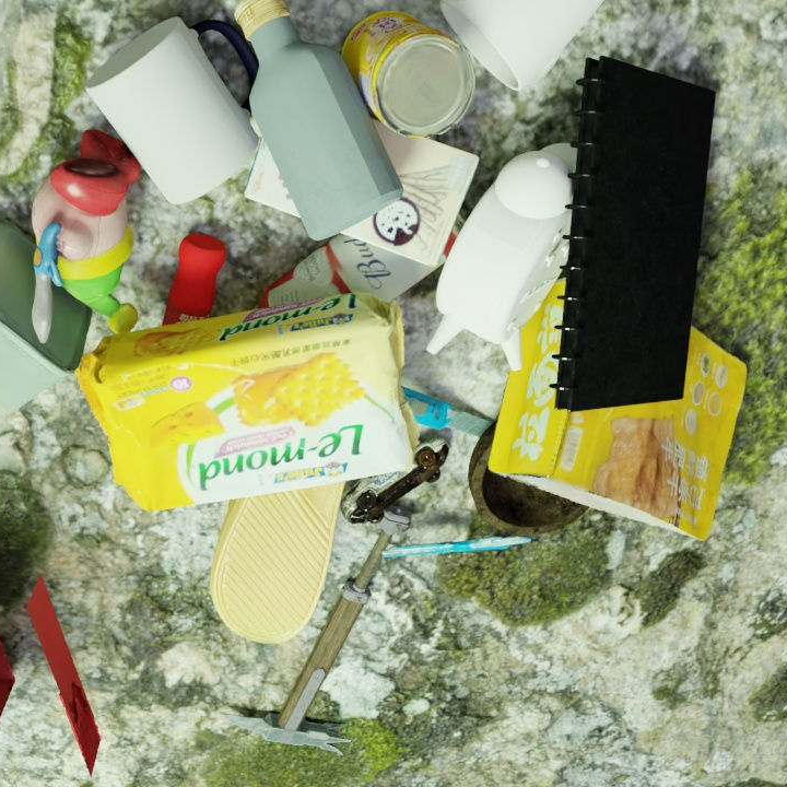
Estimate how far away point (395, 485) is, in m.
0.868
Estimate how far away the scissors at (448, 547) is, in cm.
92.9
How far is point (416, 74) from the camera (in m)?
0.641
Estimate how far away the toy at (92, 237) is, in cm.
71.1
